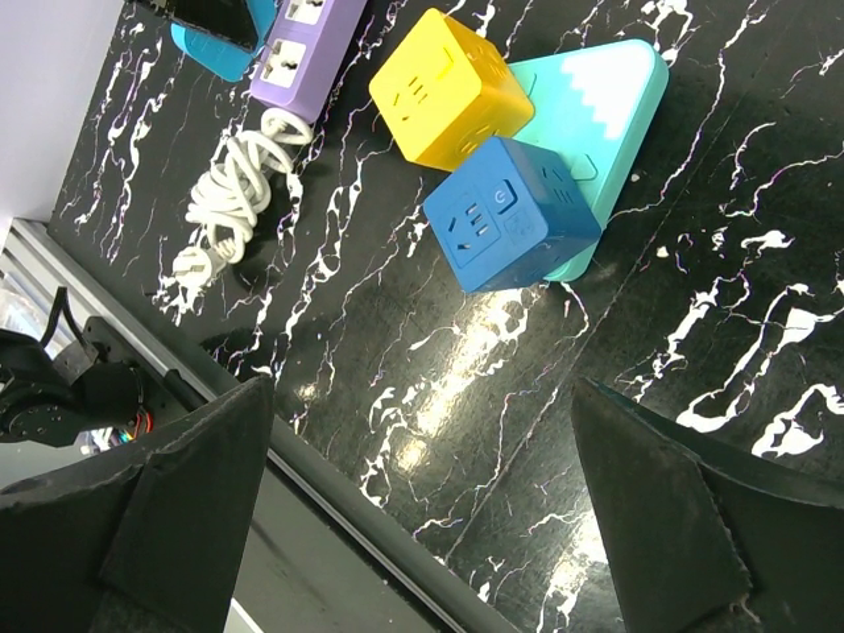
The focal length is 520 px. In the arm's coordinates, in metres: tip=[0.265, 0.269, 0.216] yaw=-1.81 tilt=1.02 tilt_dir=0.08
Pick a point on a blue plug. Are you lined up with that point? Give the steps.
Blue plug: pixel (511, 216)
Where the gripper would land, going straight down: (570, 373)
Gap right in the picture ≈ -0.004 m
Gap up in the picture ≈ 0.076 m
Picture right, in the arm's axes = (cos(yaw), sin(yaw)) = (cos(-1.81), sin(-1.81)) = (-0.237, -0.972)
Picture up, in the arm's axes = (-sin(yaw), cos(yaw)) = (0.972, -0.237)
Move = gap right × picture right + gap up × picture up = -0.004 × (-0.237, -0.972) + 0.076 × (0.972, -0.237) = (0.075, -0.014) m
New position = tip + move = (0.265, 0.269) + (0.075, -0.014) = (0.340, 0.255) m
Distance to move = √(0.075² + (-0.014)²) = 0.076 m
Lined up (within 0.02 m)? 0.076 ≥ 0.02, so no
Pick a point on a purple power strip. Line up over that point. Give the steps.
Purple power strip: pixel (311, 32)
Where the gripper would land, going straight down: (570, 373)
Gap right in the picture ≈ -0.169 m
Gap up in the picture ≈ 0.251 m
Picture right, in the arm's axes = (cos(yaw), sin(yaw)) = (cos(-1.81), sin(-1.81)) = (-0.237, -0.972)
Picture up, in the arm's axes = (-sin(yaw), cos(yaw)) = (0.972, -0.237)
Move = gap right × picture right + gap up × picture up = -0.169 × (-0.237, -0.972) + 0.251 × (0.972, -0.237) = (0.284, 0.105) m
New position = tip + move = (0.265, 0.269) + (0.284, 0.105) = (0.549, 0.374) m
Distance to move = √(0.284² + 0.105²) = 0.303 m
Lined up before moving (within 0.02 m)? 0.303 ≥ 0.02, so no
